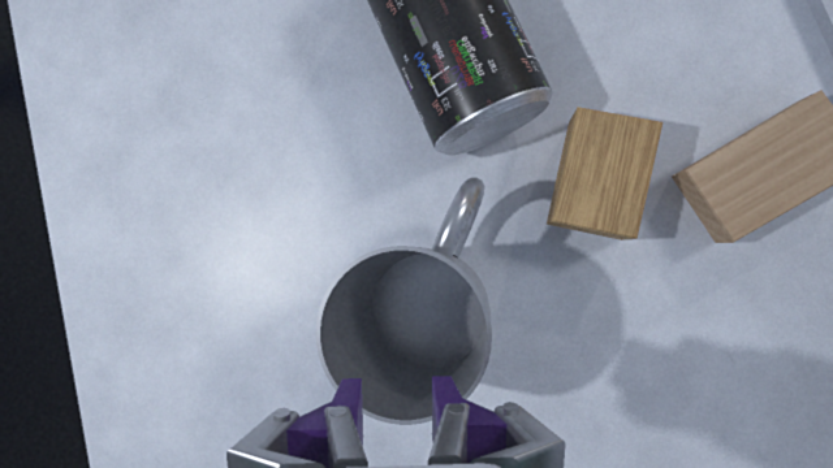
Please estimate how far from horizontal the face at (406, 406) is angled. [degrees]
89
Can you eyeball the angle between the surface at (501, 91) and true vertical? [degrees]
78
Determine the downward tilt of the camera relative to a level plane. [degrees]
82
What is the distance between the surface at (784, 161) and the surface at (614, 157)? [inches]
3.3
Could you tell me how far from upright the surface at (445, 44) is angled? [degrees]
77
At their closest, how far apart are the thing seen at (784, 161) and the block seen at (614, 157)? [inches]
0.7
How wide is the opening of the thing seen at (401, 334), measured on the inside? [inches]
2.8
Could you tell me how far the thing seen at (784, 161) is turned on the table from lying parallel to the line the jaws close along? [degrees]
30
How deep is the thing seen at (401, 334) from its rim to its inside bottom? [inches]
3.5
